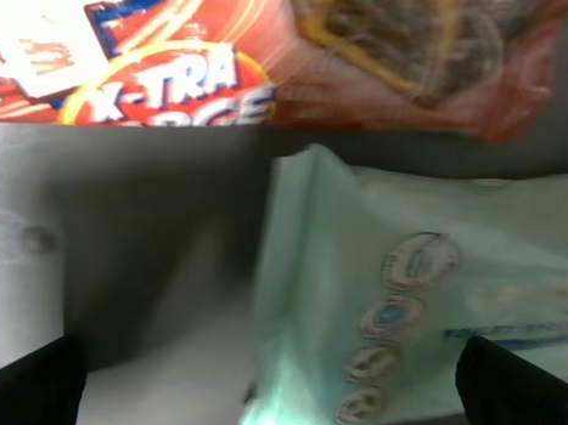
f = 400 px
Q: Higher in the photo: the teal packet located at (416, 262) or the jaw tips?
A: the teal packet located at (416, 262)
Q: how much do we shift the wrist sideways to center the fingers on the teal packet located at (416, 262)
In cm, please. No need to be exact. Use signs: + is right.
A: 3
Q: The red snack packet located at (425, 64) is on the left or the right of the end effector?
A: right
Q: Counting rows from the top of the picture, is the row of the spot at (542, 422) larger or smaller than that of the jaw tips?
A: larger
